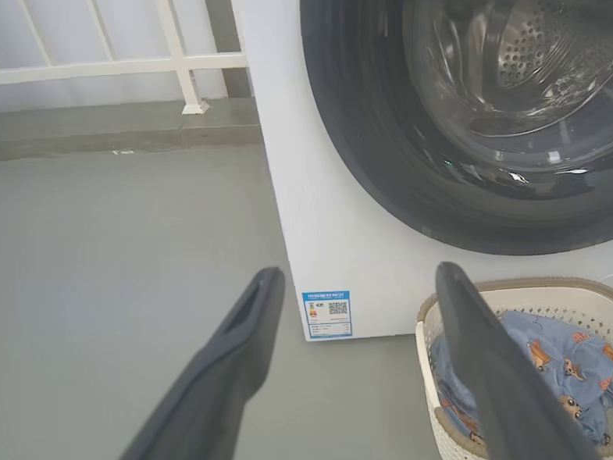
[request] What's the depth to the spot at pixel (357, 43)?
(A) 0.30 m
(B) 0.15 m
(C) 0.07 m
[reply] A
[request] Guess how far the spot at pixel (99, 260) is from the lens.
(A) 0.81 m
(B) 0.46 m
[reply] A
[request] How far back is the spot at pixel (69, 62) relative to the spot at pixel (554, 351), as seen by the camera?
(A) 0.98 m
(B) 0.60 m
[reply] B
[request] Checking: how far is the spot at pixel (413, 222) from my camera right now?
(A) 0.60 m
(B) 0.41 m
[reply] B
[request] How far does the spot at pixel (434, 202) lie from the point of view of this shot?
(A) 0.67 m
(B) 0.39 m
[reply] B
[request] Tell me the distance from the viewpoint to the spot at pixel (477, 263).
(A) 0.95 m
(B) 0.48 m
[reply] B
